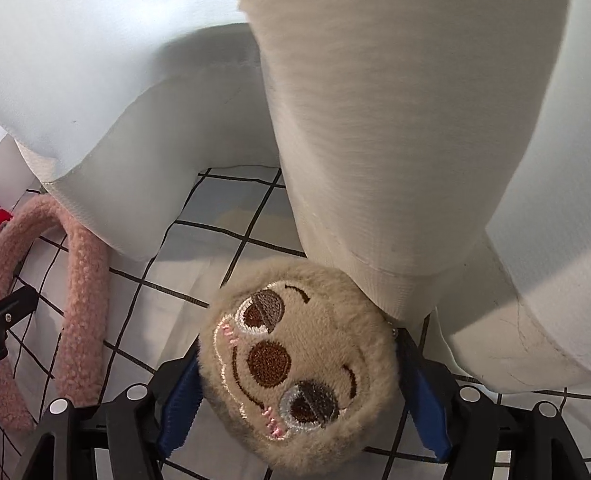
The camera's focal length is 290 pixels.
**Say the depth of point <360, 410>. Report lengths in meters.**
0.070 m

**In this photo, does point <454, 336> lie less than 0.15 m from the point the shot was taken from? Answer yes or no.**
yes

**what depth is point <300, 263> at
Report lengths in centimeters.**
9.7 cm

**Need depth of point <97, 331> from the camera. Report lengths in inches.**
4.5 in

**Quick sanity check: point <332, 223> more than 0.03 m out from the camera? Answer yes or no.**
yes

